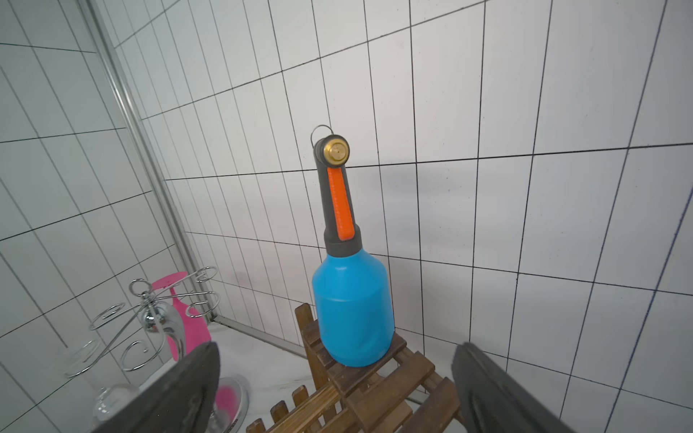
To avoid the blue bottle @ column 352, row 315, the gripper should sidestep left.
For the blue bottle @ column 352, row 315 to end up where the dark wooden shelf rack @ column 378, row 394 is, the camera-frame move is 29 mm right, 82 mm down and 5 mm forward.
